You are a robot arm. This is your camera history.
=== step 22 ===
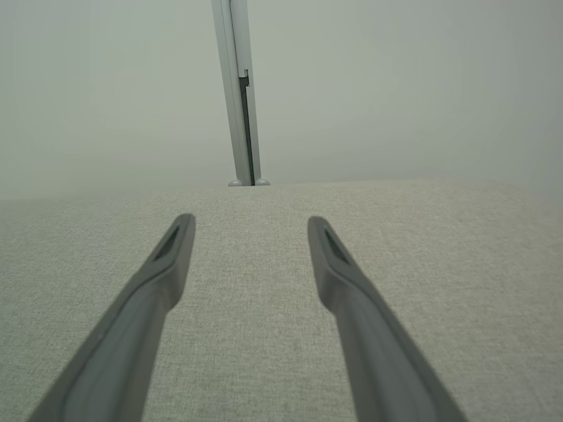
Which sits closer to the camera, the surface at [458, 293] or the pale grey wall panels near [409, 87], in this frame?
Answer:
The surface at [458, 293] sits closer.
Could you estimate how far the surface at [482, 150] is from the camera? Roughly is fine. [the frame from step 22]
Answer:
Approximately 65 centimeters.
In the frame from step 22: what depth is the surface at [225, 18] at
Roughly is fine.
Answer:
Estimated at 55 centimeters.
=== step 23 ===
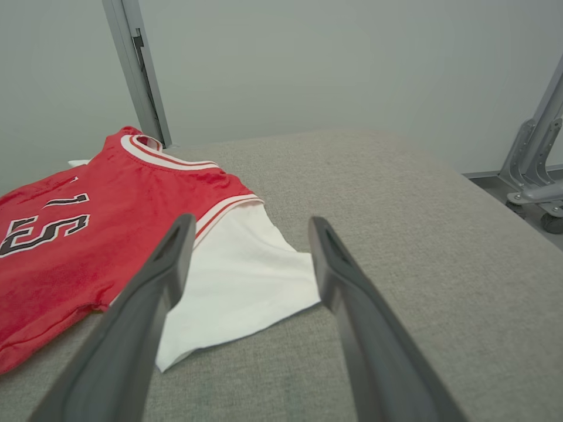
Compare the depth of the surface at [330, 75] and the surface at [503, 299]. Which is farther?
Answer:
The surface at [330, 75], by depth.
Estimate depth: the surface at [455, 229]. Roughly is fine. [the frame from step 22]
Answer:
I'd estimate 31 centimeters.
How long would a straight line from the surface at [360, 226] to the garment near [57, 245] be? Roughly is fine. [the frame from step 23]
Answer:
That's roughly 25 centimeters.
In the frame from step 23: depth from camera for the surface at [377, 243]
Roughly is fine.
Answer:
Estimated at 24 centimeters.
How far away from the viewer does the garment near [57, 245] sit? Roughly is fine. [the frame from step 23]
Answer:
It's about 20 centimeters away.
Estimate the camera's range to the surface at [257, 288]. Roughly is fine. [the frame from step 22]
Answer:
Roughly 24 centimeters.
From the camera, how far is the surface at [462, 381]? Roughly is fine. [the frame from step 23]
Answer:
17 centimeters from the camera.
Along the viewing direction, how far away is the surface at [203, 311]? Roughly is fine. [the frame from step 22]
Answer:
22 centimeters from the camera.
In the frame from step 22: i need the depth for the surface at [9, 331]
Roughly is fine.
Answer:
I'd say 20 centimeters.
